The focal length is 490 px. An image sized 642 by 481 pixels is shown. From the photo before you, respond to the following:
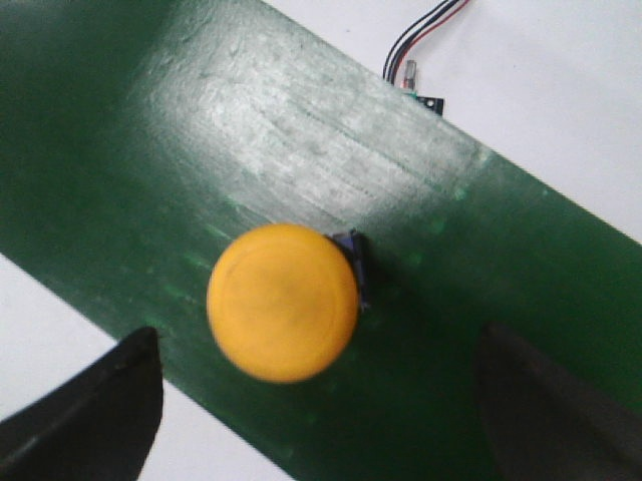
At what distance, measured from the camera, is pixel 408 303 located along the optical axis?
0.622 ft

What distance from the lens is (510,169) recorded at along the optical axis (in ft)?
0.606

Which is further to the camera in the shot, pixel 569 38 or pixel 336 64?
pixel 569 38

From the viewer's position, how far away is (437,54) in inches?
10.09

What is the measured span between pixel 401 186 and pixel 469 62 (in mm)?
106

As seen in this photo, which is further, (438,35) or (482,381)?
(438,35)

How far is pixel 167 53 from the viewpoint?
203mm

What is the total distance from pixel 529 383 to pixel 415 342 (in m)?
0.098

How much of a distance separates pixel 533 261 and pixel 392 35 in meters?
0.139

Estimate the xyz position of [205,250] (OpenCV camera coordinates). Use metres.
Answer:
(-0.046, 0.009, 0.200)

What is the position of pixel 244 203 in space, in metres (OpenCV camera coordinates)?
(-0.029, -0.010, 0.198)

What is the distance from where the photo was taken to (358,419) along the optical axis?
0.192m

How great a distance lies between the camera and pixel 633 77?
247 millimetres

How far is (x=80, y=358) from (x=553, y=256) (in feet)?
0.818

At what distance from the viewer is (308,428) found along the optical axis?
19.4 cm

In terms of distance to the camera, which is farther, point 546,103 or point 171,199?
point 546,103

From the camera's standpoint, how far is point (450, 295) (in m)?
0.188

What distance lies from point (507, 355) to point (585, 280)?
0.101m

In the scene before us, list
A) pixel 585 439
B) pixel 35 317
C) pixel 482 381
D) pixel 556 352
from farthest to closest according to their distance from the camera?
pixel 35 317 > pixel 556 352 > pixel 482 381 > pixel 585 439

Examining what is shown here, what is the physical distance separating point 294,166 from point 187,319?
0.075 metres

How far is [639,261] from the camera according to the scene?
0.588ft

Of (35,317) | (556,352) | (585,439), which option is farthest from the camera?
(35,317)

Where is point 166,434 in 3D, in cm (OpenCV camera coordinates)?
(-8.4, 11.4, 27.5)
